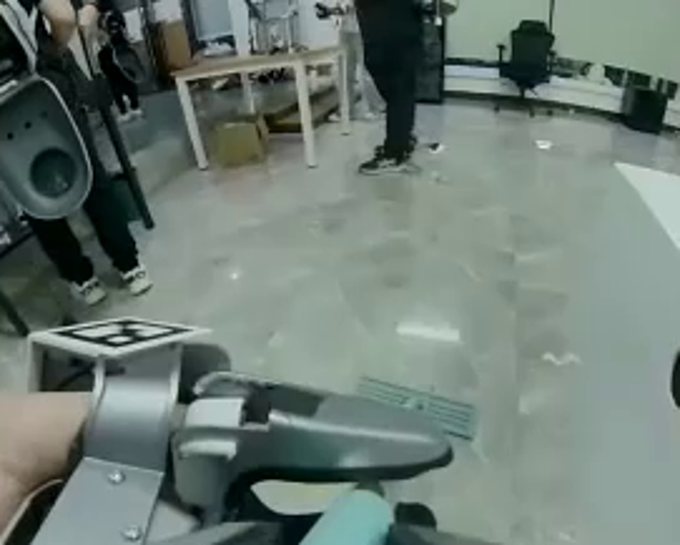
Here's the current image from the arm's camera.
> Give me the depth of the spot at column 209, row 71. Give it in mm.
Somewhere near 2380mm.
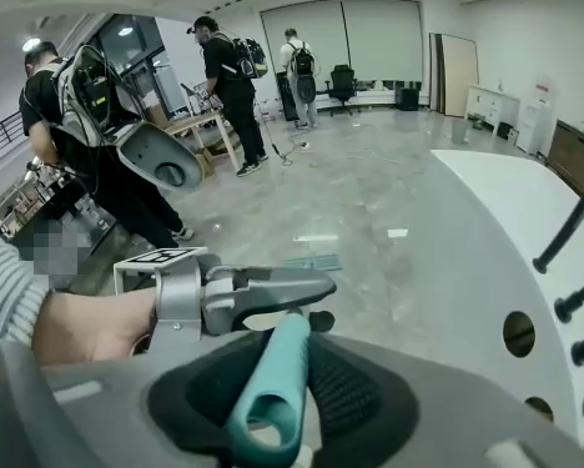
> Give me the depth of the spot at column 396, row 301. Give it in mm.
Somewhere near 776mm.
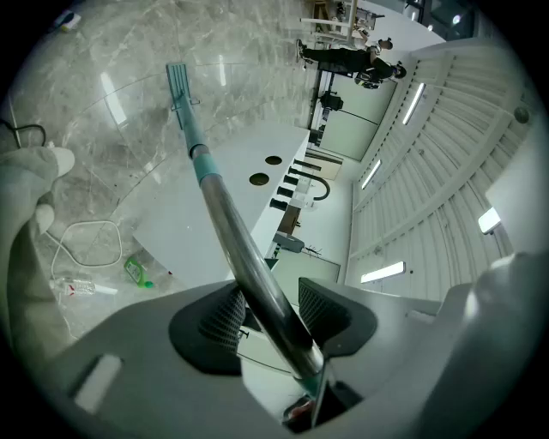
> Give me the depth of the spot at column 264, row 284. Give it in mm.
Somewhere near 98mm.
